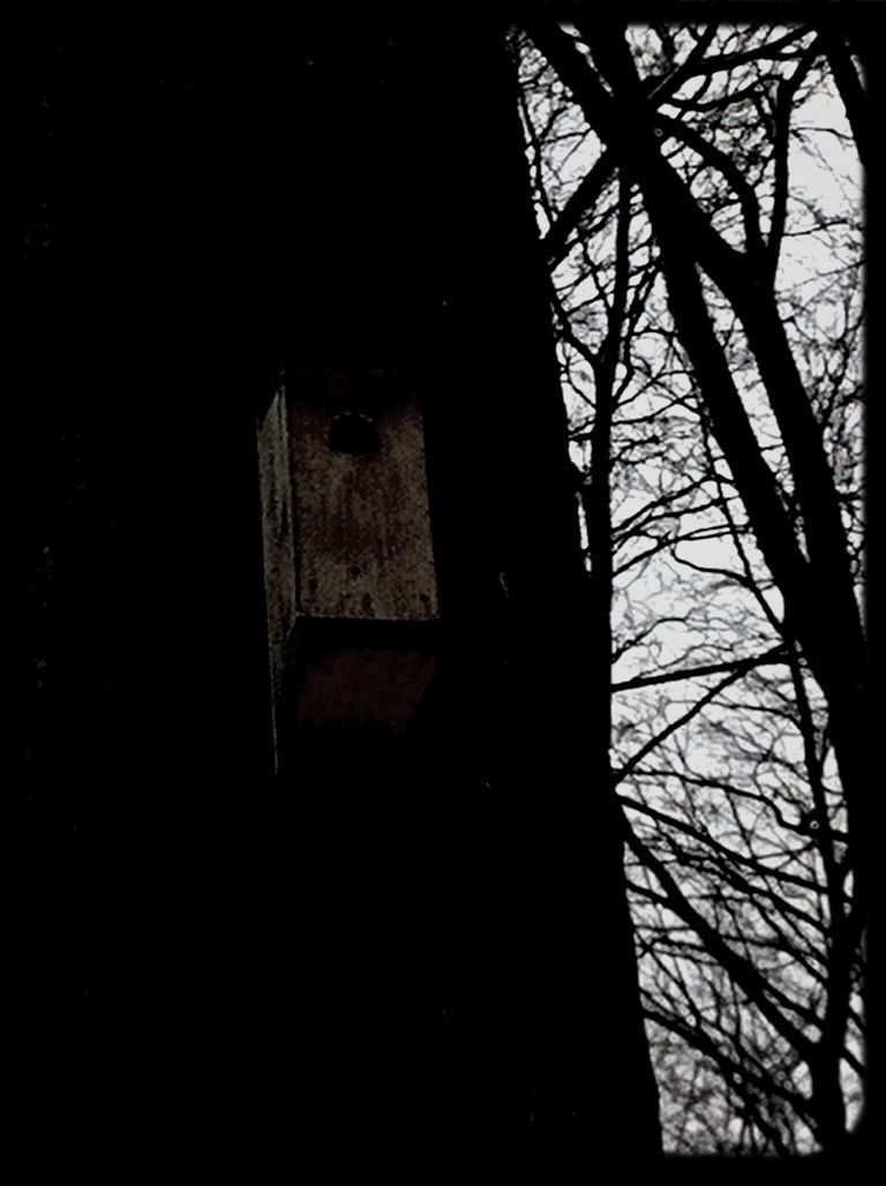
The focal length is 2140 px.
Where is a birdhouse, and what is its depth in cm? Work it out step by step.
Position in the image: (347, 550)
Edge pixels: (344, 373), (351, 725)
Size in pixels = sqrt((351 - 344)^2 + (725 - 373)^2) = 352 px
Physical size ≈ 31.0 cm
Depth = focal length * physical size / size in pixels = 2140 * 31.0 / 352 = 188.5 cm
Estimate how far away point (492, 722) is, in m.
2.042
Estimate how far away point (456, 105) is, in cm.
235.7
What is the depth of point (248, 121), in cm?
218.1
